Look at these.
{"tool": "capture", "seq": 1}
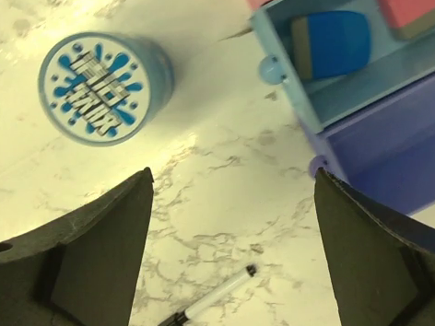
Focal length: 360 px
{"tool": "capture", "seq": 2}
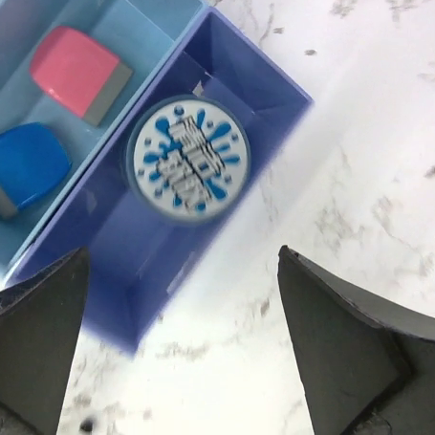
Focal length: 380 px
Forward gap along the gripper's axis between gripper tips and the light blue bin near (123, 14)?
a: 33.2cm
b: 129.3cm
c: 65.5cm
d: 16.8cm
d
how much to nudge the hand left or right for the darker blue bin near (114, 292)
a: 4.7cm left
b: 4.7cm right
a
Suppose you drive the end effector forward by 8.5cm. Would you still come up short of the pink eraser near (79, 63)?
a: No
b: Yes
b
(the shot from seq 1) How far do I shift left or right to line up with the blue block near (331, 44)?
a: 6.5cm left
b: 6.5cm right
b
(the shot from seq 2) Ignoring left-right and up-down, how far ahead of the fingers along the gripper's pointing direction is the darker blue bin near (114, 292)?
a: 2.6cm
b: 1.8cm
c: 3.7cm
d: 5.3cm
c
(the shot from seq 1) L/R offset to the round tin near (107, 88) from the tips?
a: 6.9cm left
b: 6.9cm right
a
